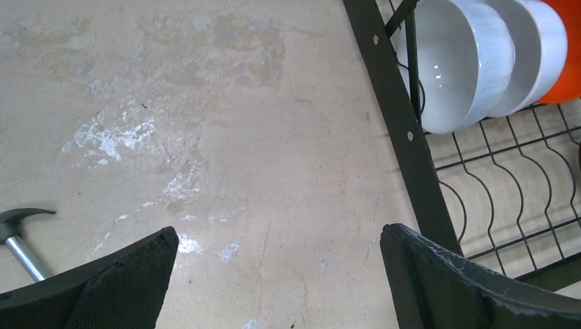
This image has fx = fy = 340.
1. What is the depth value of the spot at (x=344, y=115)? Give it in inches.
13.8 inches
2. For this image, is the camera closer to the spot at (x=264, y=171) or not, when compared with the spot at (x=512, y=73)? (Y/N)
N
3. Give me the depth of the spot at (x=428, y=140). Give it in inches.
14.0 inches
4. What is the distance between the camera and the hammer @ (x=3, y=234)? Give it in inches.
10.5 inches
